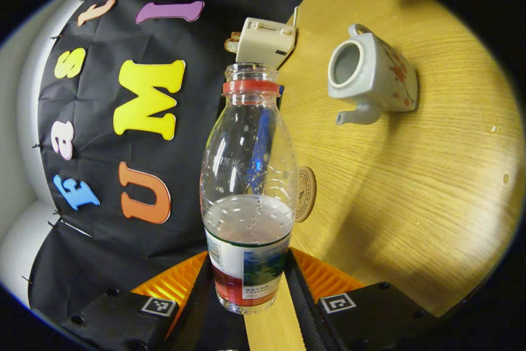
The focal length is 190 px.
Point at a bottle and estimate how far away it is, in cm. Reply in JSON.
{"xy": [249, 171], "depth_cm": 9.3}
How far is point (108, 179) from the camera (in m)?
0.697
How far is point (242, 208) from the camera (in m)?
0.096
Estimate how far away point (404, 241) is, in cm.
10.8
